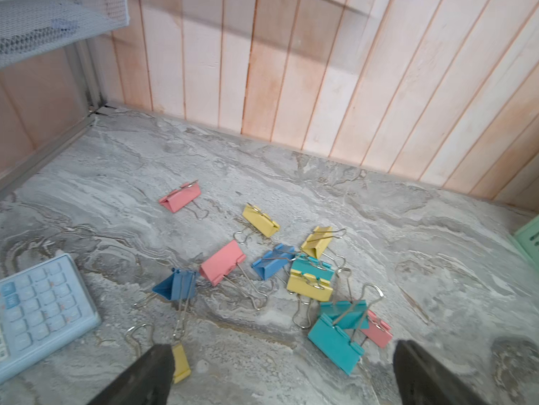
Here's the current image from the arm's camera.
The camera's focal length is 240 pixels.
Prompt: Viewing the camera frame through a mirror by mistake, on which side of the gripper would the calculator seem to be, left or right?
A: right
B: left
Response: A

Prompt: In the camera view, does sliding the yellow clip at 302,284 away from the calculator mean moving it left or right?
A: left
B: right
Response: B

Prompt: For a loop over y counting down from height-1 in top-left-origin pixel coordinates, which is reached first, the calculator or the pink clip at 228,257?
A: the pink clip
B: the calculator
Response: B

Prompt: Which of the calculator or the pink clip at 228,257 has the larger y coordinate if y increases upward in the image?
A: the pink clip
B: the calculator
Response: A

